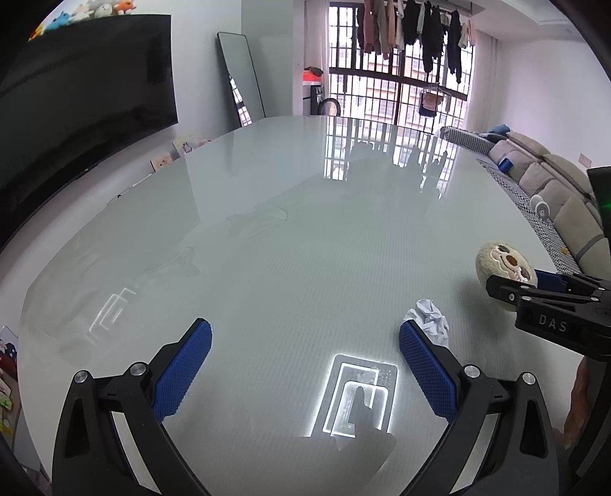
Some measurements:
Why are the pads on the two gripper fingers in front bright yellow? They're blue, not yellow.
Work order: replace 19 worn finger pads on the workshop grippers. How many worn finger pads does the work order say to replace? The work order says to replace 19 finger pads.
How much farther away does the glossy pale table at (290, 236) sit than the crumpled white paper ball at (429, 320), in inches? approx. 4.3 inches
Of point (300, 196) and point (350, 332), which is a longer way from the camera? point (300, 196)
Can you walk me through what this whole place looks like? A shiny pale tabletop fills most of the view in what looks like a living room, with gripper fingers reaching in from the bottom. A big dark screen hangs on the left wall, and a sofa with cushions runs along the right. At the back, clothes hang in front of a large barred window.
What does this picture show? It shows a gripper over a glossy table in a living room, with a crumpled white item and a round beige object on the tabletop.
